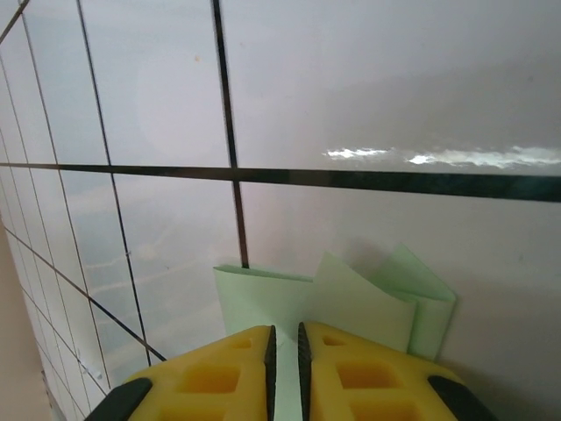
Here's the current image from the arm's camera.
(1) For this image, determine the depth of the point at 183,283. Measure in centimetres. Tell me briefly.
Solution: Depth: 14.4 cm.
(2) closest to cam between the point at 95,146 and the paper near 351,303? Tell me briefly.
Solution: The paper near 351,303, it seems.
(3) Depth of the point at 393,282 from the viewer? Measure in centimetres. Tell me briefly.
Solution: About 7.4 cm.
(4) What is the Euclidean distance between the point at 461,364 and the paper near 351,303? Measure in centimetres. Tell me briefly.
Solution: They're about 2.5 cm apart.
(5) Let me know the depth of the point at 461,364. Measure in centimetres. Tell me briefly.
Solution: 6.7 cm.
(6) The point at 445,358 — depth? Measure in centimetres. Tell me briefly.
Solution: Somewhere near 6.9 cm.
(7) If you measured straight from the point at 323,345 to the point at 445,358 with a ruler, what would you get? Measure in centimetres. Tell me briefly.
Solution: Looks like 2.5 cm.
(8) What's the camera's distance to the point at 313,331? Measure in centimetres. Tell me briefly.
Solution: I'd say 8.2 cm.
